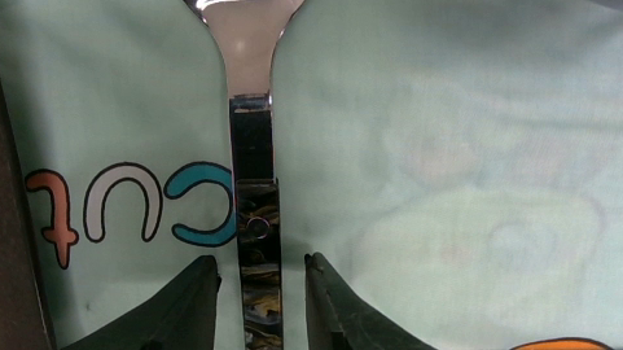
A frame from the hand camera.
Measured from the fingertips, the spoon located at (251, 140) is 4cm away.
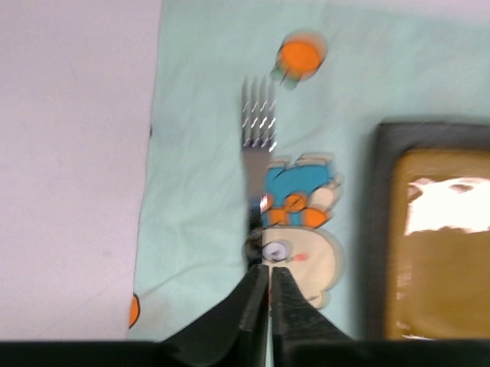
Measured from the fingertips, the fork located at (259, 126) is 19cm away.
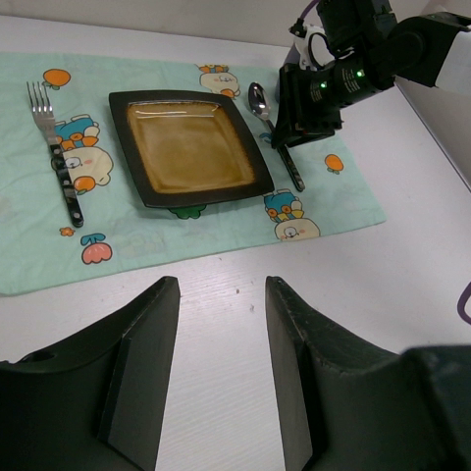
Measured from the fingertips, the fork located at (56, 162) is 39cm away.
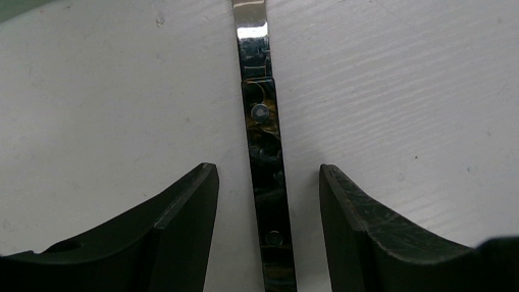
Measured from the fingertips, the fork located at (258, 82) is 3cm away.
